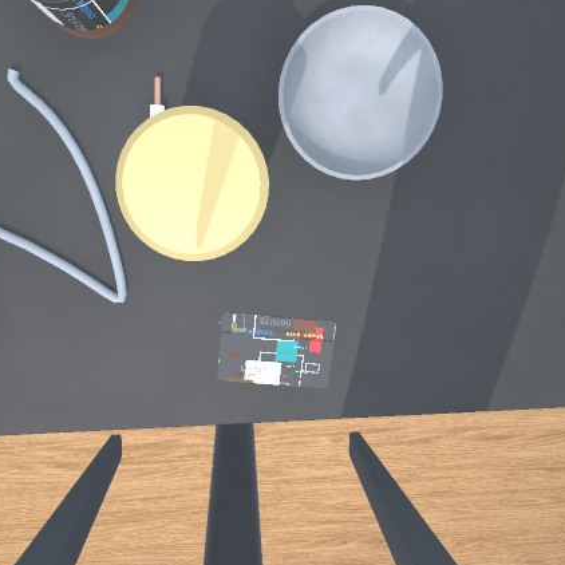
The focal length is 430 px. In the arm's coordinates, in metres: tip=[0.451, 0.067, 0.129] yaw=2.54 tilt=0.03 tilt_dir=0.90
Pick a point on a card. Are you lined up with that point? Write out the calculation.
Card: at (276, 350)
Where the gripper would land: (237, 287)
Gap right in the image: about 0.030 m
Gap up in the image: about -0.049 m
Image right, in the arm's axes = (cos(yaw), sin(yaw)) = (cos(2.54), sin(2.54)) = (-0.824, 0.566)
Image up, in the arm's axes = (-sin(yaw), cos(yaw)) = (-0.566, -0.824)
Move = gap right * image right + gap up * image up = 0.030 * (-0.824, 0.566) + (-0.049) * (-0.566, -0.824) = (0.003, 0.057) m
Target = tip + move = (0.451, 0.067) + (0.003, 0.057) = (0.454, 0.124) m
Length of the move = sqrt(0.003^2 + 0.057^2) = 0.057 m
Lined up (within 0.02 m)? 0.057 >= 0.02, so no
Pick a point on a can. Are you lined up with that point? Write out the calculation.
Can: at (192, 184)
Where the gripper would land: (237, 287)
Gap right in the image: about -0.019 m
Gap up in the image: about 0.075 m
Image right, in the arm's axes = (cos(yaw), sin(yaw)) = (cos(2.54), sin(2.54)) = (-0.824, 0.566)
Image up, in the arm's axes = (-sin(yaw), cos(yaw)) = (-0.566, -0.824)
Move = gap right * image right + gap up * image up = -0.019 * (-0.824, 0.566) + 0.075 * (-0.566, -0.824) = (-0.027, -0.073) m
Target = tip + move = (0.451, 0.067) + (-0.027, -0.073) = (0.424, -0.006) m
Length of the move = sqrt((-0.027)^2 + (-0.073)^2) = 0.078 m
Lined up (within 0.02 m)? 0.078 >= 0.02, so no
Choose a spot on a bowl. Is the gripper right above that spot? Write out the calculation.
Bowl: at (360, 93)
Where the gripper would land: (237, 287)
Gap right in the image: about 0.083 m
Gap up in the image: about 0.136 m
Image right, in the arm's axes = (cos(yaw), sin(yaw)) = (cos(2.54), sin(2.54)) = (-0.824, 0.566)
Image up, in the arm's axes = (-sin(yaw), cos(yaw)) = (-0.566, -0.824)
Move = gap right * image right + gap up * image up = 0.083 * (-0.824, 0.566) + 0.136 * (-0.566, -0.824) = (-0.145, -0.065) m
Target = tip + move = (0.451, 0.067) + (-0.145, -0.065) = (0.306, 0.002) m
Length of the move = sqrt((-0.145)^2 + (-0.065)^2) = 0.159 m
Lined up (within 0.02 m)? 0.159 >= 0.02, so no
